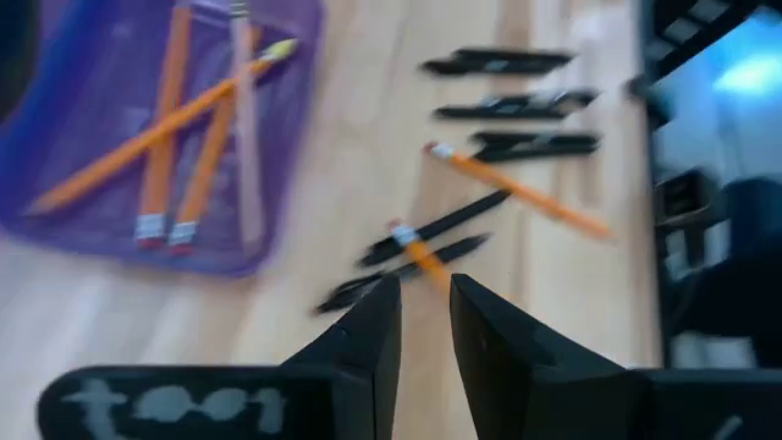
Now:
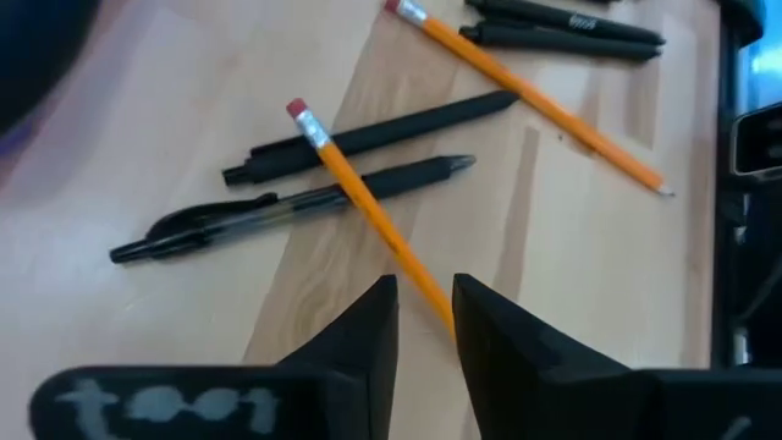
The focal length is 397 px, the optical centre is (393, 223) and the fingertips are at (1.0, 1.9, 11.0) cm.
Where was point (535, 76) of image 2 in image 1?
[520, 176]
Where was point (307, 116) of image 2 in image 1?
[400, 226]
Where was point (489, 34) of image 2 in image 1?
[489, 155]
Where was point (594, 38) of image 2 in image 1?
[553, 145]
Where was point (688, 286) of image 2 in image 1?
[634, 302]
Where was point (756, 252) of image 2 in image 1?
[678, 273]
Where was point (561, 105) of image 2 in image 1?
[538, 191]
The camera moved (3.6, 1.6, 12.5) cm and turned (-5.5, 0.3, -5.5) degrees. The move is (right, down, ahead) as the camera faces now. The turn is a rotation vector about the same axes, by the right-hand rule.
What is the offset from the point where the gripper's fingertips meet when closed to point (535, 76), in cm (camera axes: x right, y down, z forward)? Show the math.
Same point in image 1: (520, 176)
Lens distortion: small
Corrected for the turn = (520, 176) rotated by (5.5, -0.3, 5.5) degrees = (525, 150)
Shift in y = 150 - 76 = 74 px
Pixels from centre = 150 - 223 = -73 px
Depth = (focal length * move down - pixels from centre * move ahead) / shift = (397 * 1.6 - (-73) * 12.5) / 74 = (635.2 - (-912.5)) / 74 = 1547.7 / 74 = 20.9 cm
Right of the camera = (x - centre x) * depth / focal length = (535 - 393) * 20.9 / 397 = 7.5 cm
Down from the camera = (y - centre y) * depth / focal length = (76 - 223) * 20.9 / 397 = -7.7 cm
From the fingertips = (right, down, depth) - fingertips = (7.5, -7.7, 20.9) - (1.0, 1.9, 11.0) = (6.5, -9.6, 9.9) cm
Would closing now pinch that exact spot? no
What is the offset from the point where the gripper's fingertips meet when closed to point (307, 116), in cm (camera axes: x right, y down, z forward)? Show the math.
Same point in image 1: (400, 226)
Lens distortion: small
Corrected for the turn = (400, 226) rotated by (5.5, -0.3, 5.5) degrees = (399, 188)
Shift in x = 399 - 307 = 92 px
Pixels from centre = 399 - 393 = 6 px
Depth = (focal length * move right - pixels from centre * move ahead) / shift = (397 * 3.6 - 6 * 12.5) / 92 = (1429.2 - 75) / 92 = 1354.2 / 92 = 14.7 cm
Right of the camera = (x - centre x) * depth / focal length = (307 - 393) * 14.7 / 397 = -3.2 cm
Down from the camera = (y - centre y) * depth / focal length = (116 - 223) * 14.7 / 397 = -4.0 cm
From the fingertips = (right, down, depth) - fingertips = (-3.2, -4.0, 14.7) - (1.0, 1.9, 11.0) = (-4.2, -5.9, 3.7) cm
Would closing now pinch that exact spot? no
